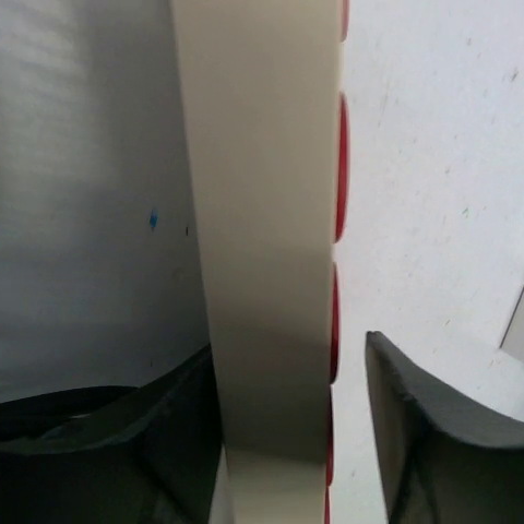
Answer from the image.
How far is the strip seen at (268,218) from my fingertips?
7.4 centimetres

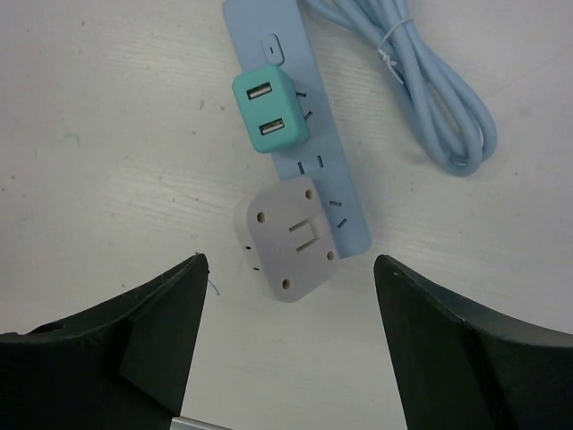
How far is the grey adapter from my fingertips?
5.2 centimetres

